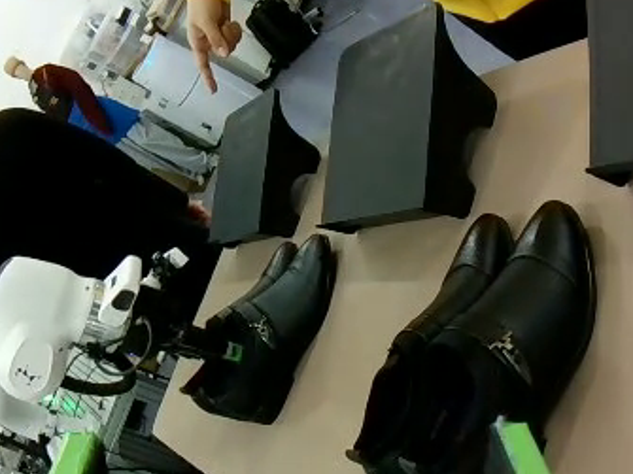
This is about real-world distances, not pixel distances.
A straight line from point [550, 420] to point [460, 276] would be 15.8 cm long.
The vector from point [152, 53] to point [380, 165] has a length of 401.9 cm.
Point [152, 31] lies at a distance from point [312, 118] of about 180.4 cm.
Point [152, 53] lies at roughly 443.7 cm from the camera.
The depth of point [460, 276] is 61.0 cm.
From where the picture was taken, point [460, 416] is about 48.9 cm away.
